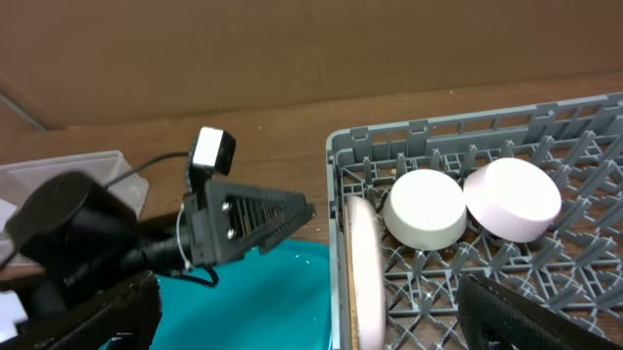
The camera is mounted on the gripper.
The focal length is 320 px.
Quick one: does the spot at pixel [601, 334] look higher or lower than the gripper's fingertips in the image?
lower
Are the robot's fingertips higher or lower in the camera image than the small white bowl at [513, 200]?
lower
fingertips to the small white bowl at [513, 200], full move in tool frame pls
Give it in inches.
right 10 inches, down 5 inches and forward 11 inches
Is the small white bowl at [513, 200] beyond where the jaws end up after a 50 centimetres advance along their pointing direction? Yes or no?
no
